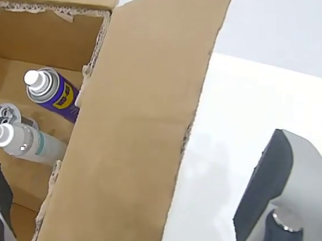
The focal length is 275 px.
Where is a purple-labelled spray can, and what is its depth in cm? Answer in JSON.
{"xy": [52, 93], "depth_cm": 30.7}
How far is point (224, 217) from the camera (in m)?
0.321
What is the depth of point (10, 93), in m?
0.434
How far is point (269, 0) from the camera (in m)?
0.981
